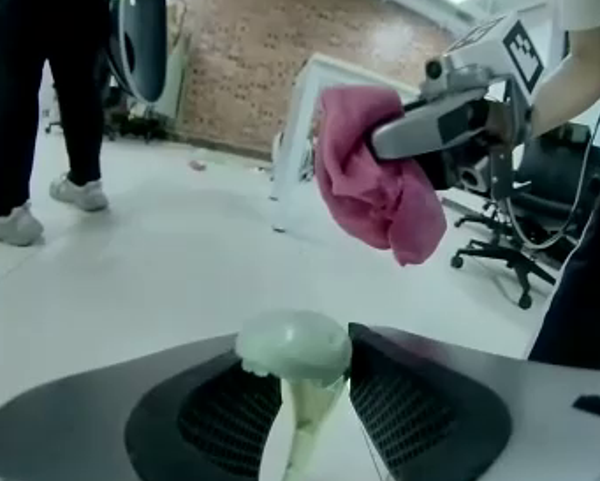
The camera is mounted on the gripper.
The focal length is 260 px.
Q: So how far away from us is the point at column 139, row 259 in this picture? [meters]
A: 0.762 m
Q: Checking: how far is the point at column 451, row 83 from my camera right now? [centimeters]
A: 18.6 cm
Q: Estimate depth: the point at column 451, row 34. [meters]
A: 2.722 m
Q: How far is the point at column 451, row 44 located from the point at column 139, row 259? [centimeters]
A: 435.2 cm
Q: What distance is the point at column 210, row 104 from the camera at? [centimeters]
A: 277.9 cm
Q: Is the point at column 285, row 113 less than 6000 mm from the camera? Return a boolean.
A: true
